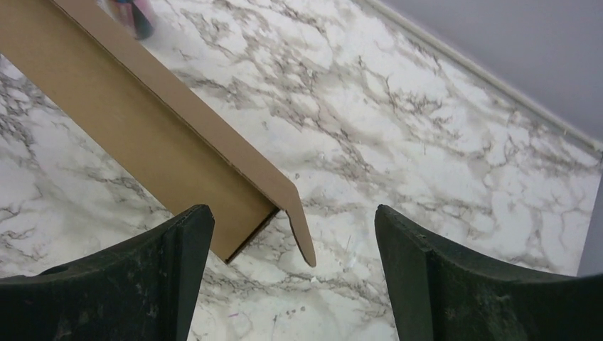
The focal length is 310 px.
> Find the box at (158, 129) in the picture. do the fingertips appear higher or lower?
lower
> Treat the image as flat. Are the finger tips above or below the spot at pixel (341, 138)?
below
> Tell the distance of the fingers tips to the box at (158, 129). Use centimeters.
roughly 11.7 cm
